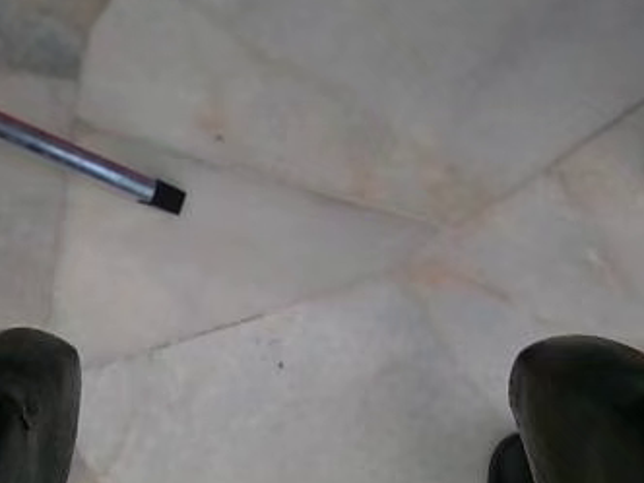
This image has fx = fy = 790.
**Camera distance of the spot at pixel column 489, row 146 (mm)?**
661 millimetres

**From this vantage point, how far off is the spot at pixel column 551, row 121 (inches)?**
26.0 inches

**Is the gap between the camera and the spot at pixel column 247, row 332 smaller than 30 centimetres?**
No

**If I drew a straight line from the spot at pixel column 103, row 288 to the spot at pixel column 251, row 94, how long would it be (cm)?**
21.0 centimetres

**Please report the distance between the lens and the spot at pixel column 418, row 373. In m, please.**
0.635 metres

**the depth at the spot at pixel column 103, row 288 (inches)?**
26.5 inches

